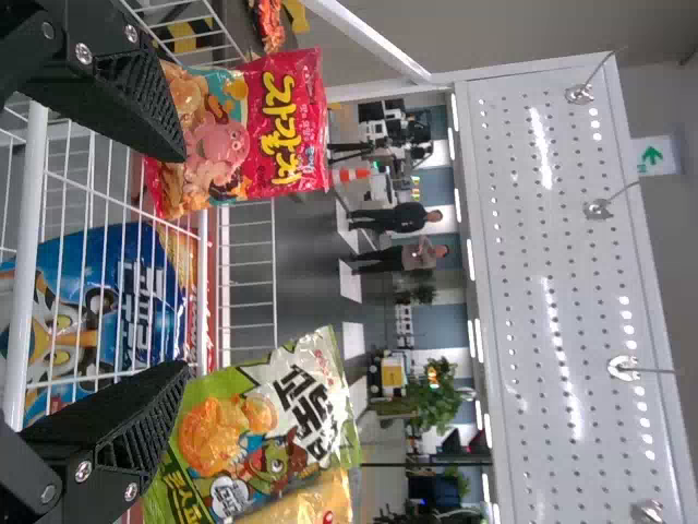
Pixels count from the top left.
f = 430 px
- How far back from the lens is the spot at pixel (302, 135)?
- 52.5 centimeters
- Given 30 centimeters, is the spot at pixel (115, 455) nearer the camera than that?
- Yes
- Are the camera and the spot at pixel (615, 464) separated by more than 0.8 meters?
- No
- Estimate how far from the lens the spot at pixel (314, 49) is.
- 52.9 centimeters
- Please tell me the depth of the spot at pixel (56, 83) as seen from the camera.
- 9.9 centimeters
